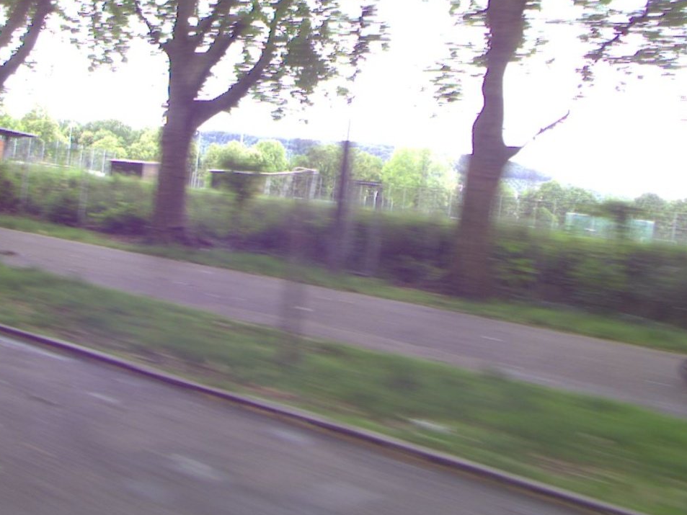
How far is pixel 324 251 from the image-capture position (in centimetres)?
1712

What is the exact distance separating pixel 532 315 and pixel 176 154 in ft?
28.6

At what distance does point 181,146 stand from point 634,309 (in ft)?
33.3

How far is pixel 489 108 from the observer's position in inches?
523

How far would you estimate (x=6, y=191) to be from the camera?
67.3 feet

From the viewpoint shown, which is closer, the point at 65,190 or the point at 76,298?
the point at 76,298

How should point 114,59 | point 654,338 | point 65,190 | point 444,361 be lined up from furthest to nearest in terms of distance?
point 114,59
point 65,190
point 654,338
point 444,361

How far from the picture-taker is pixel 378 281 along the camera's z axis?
1526 cm

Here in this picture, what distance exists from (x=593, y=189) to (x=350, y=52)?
27.0m

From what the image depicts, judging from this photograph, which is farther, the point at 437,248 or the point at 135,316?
the point at 437,248

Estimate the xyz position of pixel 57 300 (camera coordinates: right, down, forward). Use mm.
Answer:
(-3592, 536, 8633)

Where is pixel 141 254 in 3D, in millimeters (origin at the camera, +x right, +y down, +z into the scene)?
(-4389, -57, 15072)

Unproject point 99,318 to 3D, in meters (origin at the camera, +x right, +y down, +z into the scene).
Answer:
(-2.77, 0.68, 7.83)

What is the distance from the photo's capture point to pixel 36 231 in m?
16.7

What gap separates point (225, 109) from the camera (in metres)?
17.1

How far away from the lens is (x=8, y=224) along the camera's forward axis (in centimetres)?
1720

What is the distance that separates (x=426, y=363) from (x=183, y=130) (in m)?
10.5

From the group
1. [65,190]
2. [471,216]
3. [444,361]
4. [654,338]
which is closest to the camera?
[444,361]

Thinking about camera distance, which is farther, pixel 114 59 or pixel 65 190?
pixel 114 59

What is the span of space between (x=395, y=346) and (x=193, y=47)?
10.2 meters

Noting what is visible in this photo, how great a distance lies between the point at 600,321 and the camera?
12.5 metres

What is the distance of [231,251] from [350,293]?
4.18 m

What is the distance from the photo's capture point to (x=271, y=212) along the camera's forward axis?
17.5 meters
